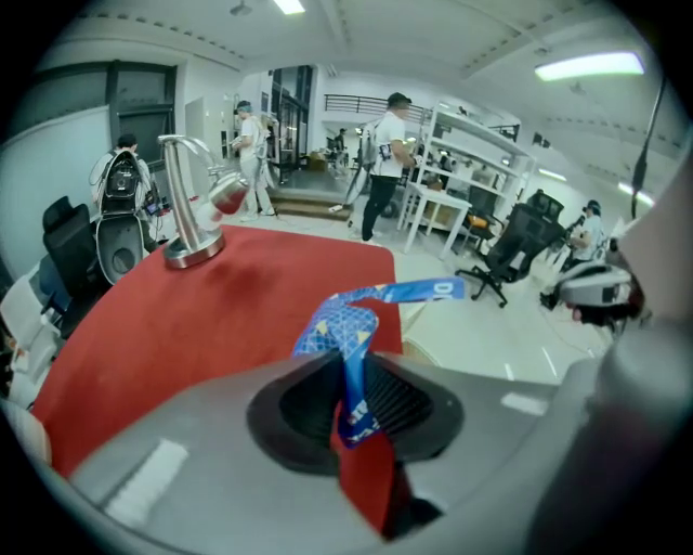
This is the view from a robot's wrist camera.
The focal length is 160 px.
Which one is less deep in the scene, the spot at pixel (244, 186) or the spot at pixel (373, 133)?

the spot at pixel (244, 186)

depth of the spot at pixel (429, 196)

148.2 centimetres

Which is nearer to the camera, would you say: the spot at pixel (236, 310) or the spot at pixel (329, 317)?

the spot at pixel (329, 317)

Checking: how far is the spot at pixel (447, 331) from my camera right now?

112.4 centimetres

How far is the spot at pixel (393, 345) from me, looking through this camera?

18.7 centimetres

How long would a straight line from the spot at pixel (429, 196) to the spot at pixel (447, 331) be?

128.0 centimetres

